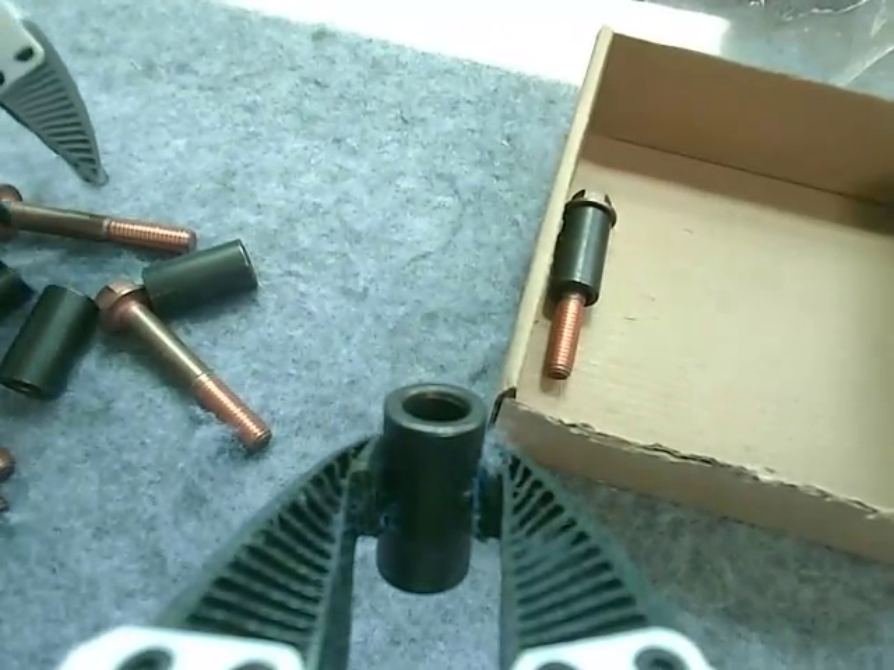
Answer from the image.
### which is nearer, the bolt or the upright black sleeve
The upright black sleeve sits closer.

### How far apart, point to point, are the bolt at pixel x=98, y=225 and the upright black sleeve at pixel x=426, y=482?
About 7 inches, straight-line.

